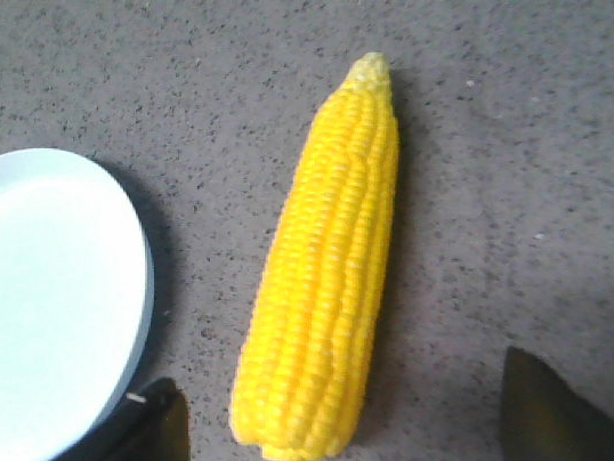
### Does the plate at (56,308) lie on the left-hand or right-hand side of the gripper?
Going by the photo, left.

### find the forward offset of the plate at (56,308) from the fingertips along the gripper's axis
6.7in more.

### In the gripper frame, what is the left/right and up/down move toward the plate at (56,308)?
You'd move 5.9in left and 2.2in down.

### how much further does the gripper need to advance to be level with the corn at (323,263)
The corn at (323,263) is 4.1in ahead.

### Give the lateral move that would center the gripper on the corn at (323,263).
0.3in left, roughly.

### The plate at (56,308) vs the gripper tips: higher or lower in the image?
In the image, the plate at (56,308) appears higher than the gripper tips.

